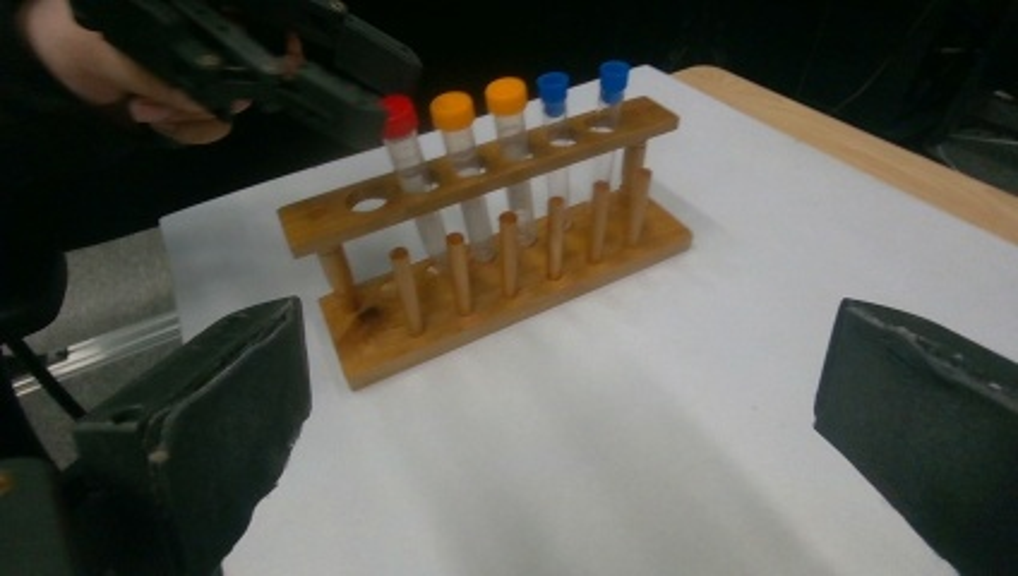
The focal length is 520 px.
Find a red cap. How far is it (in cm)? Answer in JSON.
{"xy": [402, 121], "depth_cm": 24.1}
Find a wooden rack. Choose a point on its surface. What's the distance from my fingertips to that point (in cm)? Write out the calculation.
Where the fingertips would meet: at (549, 317), depth ≈ 11.2 cm
Wooden rack: at (404, 315), depth ≈ 30.8 cm
Ahead = object depth - fingertip depth = 30.8 - 11.2 = 19.6 cm
Right of the fingertips ≈ -7.0 cm
Down from the fingertips ≈ 1.0 cm
Total distance = √(ahead² + right² + down²) = √(19.6² + (-7.0)² + 1.0²) = 20.8 cm
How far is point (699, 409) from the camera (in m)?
0.272
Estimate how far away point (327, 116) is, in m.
0.214
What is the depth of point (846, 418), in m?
0.079
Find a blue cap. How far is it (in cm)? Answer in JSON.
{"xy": [613, 68], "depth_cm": 29.2}
